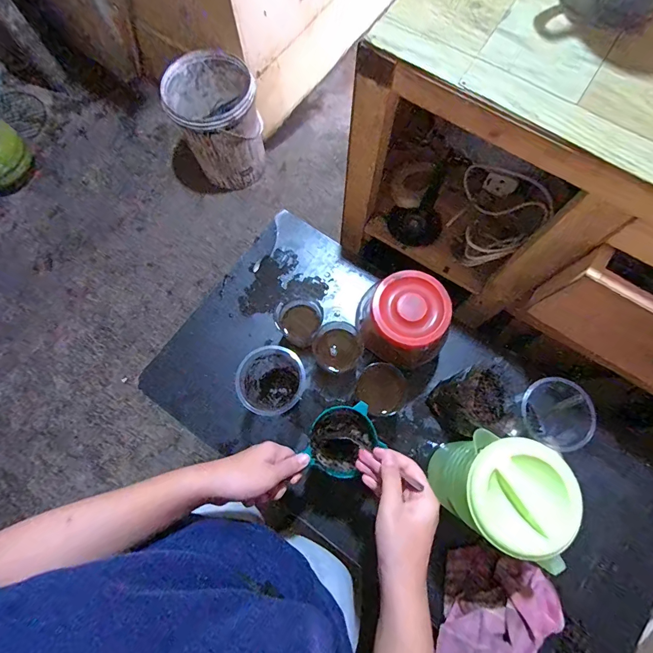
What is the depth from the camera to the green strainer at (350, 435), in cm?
48.1
